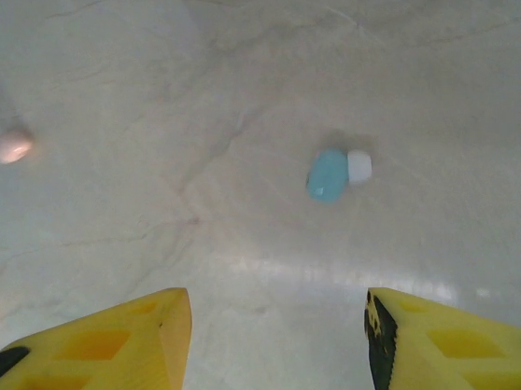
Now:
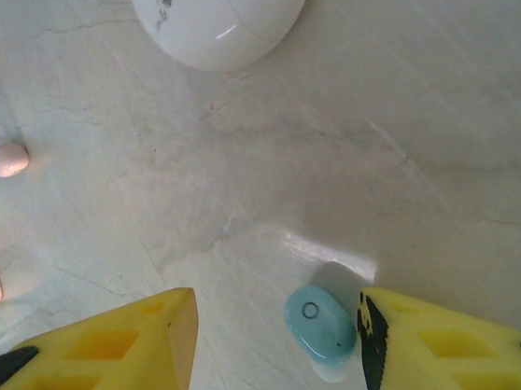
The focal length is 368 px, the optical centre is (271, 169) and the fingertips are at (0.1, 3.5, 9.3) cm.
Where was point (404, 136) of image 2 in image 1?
[353, 11]
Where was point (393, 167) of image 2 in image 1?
[349, 33]
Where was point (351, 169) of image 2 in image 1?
[324, 44]
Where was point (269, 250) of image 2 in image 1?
[276, 128]
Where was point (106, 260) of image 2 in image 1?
[124, 208]
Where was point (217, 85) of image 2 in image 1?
[219, 16]
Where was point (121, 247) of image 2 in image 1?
[140, 188]
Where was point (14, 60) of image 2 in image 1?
[15, 53]
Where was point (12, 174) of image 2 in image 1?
[16, 159]
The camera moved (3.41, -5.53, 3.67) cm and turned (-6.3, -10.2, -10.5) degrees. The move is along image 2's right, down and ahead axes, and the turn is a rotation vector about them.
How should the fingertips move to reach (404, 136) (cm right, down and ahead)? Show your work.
In image 1: (353, 11)
Lens distortion: small
Without the rotation = (353, 11) rotated by (6.3, 10.2, 10.5) degrees = (468, -26)
Disparity in y = -26 - 136 = -162 px
Pixels from centre = -26 - 169 = -195 px
Depth = (focal length * move down - pixels from centre * move ahead) / disparity = (368 * (-5.53) - (-195) * 3.67) / (-162) = (-2035.04 - (-715.65)) / (-162) = -1319.39 / (-162) = 8.1 cm
Right of the camera = (x - centre x) * depth / focal length = (404 - 271) * 8.1 / 368 = 2.9 cm
Down from the camera = (y - centre y) * depth / focal length = (136 - 169) * 8.1 / 368 = -0.7 cm
From the fingertips = (right, down, depth) - fingertips = (2.9, -0.7, 8.1) - (0.1, 3.5, 9.3) = (2.8, -4.2, -1.2) cm
Would closing now pinch that exact spot? no
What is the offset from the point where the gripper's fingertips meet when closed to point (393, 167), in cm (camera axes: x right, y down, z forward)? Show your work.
In image 1: (349, 33)
Lens distortion: small
Without the rotation = (349, 33) rotated by (6.3, 10.2, 10.5) degrees = (457, 0)
Disparity in y = 0 - 167 = -167 px
Pixels from centre = 0 - 169 = -169 px
Depth = (focal length * move down - pixels from centre * move ahead) / disparity = (368 * (-5.53) - (-169) * 3.67) / (-167) = (-2035.04 - (-620.23)) / (-167) = -1414.81 / (-167) = 8.5 cm
Right of the camera = (x - centre x) * depth / focal length = (393 - 271) * 8.5 / 368 = 2.8 cm
Down from the camera = (y - centre y) * depth / focal length = (167 - 169) * 8.5 / 368 = 0.0 cm
From the fingertips = (right, down, depth) - fingertips = (2.8, 0.0, 8.5) - (0.1, 3.5, 9.3) = (2.7, -3.5, -0.8) cm
Would closing now pinch that exact spot? no
